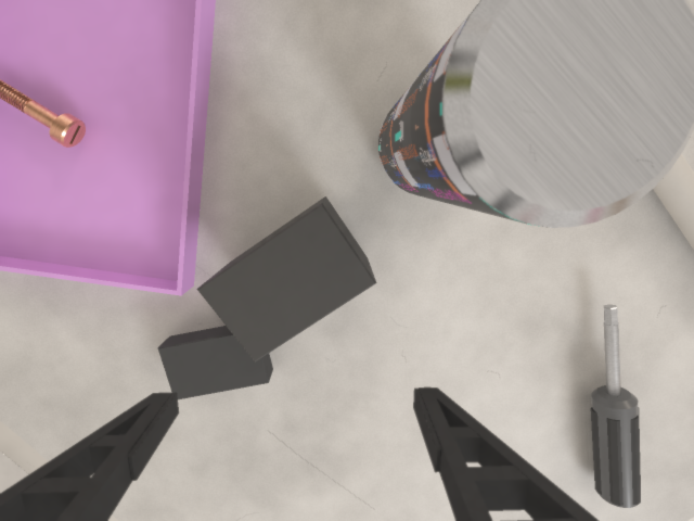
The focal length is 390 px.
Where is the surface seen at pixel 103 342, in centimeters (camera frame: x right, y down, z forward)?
(-14.1, 4.7, 22.4)

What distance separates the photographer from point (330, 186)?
20.8 centimetres

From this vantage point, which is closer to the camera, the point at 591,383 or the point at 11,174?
the point at 11,174

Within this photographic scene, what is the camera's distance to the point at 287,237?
0.159 metres

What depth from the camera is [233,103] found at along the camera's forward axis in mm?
198

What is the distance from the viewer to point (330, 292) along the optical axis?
165 mm

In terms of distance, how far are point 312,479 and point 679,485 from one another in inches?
9.54

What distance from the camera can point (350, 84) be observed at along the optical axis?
197mm

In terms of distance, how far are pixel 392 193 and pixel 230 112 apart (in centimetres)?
9.4

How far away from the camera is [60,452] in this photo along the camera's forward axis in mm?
239

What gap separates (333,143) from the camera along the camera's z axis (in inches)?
8.00

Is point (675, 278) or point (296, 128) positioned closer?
point (296, 128)

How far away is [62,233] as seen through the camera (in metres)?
0.207

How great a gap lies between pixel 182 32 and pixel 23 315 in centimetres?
17.9

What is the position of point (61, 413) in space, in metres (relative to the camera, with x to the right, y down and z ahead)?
(-0.172, 0.092, 0.233)

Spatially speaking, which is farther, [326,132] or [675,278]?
[675,278]

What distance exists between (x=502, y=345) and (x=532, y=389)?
0.036 metres
